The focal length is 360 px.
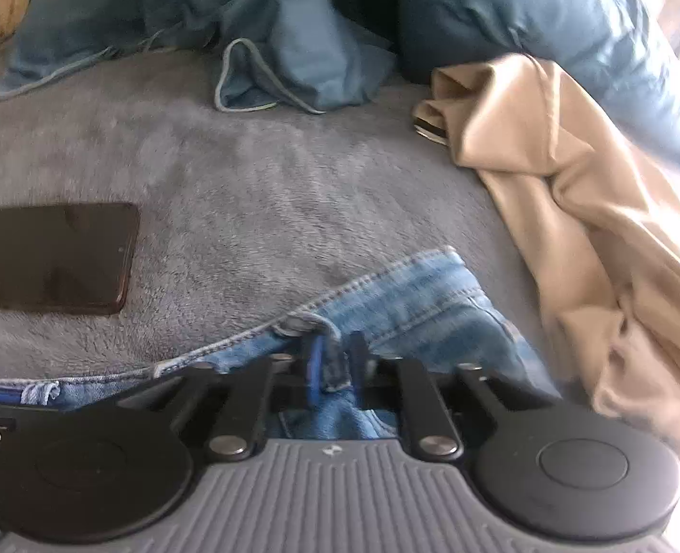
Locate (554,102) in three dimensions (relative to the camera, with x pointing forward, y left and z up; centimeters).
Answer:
(24.4, -18.9, 15.2)

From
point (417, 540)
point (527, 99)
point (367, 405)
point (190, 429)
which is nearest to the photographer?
point (417, 540)

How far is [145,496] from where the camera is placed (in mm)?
43

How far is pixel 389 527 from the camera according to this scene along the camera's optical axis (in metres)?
0.042

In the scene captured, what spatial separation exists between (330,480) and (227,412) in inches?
1.15

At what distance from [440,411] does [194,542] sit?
0.056m

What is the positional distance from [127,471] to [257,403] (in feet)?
0.109

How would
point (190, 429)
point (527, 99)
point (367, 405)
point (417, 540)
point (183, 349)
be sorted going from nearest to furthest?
point (417, 540), point (190, 429), point (367, 405), point (183, 349), point (527, 99)

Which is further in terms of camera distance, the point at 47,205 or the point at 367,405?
the point at 47,205

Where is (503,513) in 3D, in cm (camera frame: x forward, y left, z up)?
(4.3, -2.6, -3.7)

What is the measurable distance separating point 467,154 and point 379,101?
11.9 centimetres

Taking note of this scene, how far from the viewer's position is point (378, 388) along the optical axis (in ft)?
0.305

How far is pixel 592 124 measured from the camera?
24.8 cm

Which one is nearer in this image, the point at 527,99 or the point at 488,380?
the point at 488,380

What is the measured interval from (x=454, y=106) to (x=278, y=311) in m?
0.234

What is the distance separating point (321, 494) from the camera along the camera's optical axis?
4.9 centimetres

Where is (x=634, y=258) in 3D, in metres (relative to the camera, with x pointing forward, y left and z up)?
(0.212, -0.235, 0.014)

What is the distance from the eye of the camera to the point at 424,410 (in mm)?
73

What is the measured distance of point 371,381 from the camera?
0.313 ft

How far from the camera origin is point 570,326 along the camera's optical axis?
208 millimetres

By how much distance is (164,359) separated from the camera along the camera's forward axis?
0.166m

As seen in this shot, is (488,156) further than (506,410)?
Yes

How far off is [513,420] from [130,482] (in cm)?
7.4
